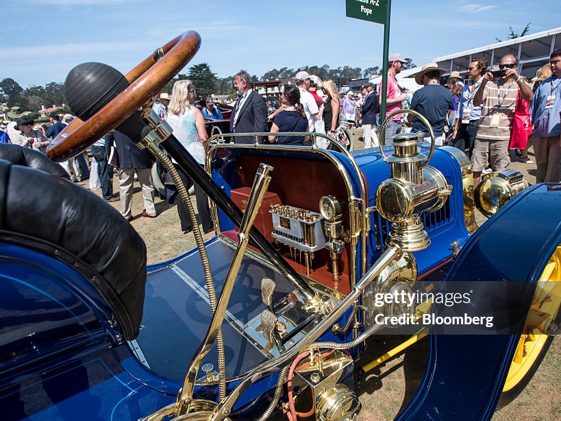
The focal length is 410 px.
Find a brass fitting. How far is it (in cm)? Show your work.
Position in the image: (409, 193)
Opposite edges: (408, 250), (412, 134)
Size in the image = sqrt((412 - 408)^2 + (250 - 134)^2) = 116 px
Real size: about 36.0 cm
Distance from the camera = focal length * real size / size in the image = 410 * 36.0 / 116 = 127.2 cm
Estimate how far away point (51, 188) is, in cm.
77.0
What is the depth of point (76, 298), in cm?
89.4
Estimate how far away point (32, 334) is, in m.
0.875
